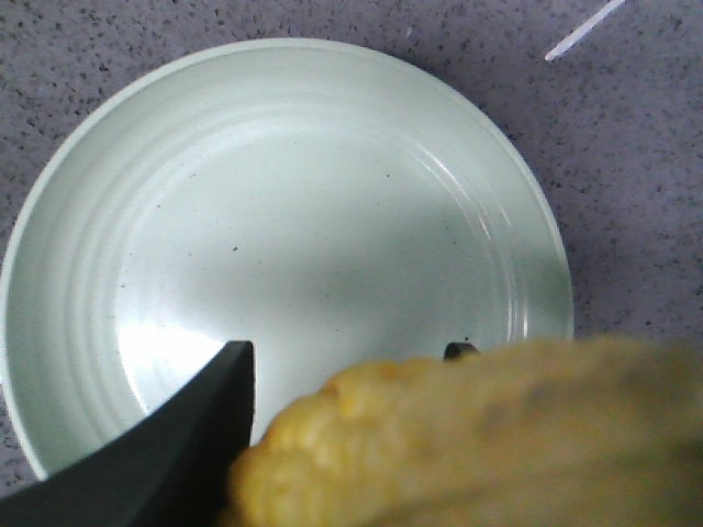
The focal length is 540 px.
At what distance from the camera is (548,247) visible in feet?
0.69

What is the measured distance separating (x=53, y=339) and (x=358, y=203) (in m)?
0.12

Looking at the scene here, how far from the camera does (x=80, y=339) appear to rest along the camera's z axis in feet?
0.67

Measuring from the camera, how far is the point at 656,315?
9.75 inches

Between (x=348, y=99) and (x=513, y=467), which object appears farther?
(x=348, y=99)

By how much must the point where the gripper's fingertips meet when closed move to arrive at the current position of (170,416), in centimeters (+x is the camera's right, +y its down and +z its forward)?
(-2.8, -0.4, -3.5)

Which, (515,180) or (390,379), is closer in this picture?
(390,379)

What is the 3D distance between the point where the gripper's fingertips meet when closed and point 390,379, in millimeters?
38

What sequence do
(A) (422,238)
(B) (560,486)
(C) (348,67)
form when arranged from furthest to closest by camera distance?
(A) (422,238) → (C) (348,67) → (B) (560,486)

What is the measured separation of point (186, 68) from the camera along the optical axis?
0.20 m

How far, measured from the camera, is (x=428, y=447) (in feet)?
0.23

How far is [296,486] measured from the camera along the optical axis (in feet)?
0.24

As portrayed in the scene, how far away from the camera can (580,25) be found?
0.24 metres

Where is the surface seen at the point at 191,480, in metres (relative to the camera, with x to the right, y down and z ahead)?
(-0.021, 0.030, 0.071)

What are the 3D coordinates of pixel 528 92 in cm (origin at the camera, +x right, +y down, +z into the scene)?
(7.6, -6.6, 23.5)

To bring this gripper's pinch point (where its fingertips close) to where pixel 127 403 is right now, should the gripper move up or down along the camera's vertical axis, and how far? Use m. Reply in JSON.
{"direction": "down", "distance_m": 0.030}

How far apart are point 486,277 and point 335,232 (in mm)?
64

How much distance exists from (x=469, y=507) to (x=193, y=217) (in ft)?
0.55

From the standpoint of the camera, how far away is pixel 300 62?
0.667ft

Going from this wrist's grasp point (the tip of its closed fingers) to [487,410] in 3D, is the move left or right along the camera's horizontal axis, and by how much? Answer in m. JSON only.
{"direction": "right", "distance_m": 0.022}

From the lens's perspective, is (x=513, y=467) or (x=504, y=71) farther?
(x=504, y=71)

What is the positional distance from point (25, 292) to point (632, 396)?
0.19m

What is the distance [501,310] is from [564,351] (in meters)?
0.14

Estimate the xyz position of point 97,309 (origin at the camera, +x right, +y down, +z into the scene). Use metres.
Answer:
(-0.096, 0.024, 0.207)

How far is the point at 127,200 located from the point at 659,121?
0.23 meters

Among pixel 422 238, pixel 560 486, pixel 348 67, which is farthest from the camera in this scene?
pixel 422 238

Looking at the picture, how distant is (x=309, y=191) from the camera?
0.22 m
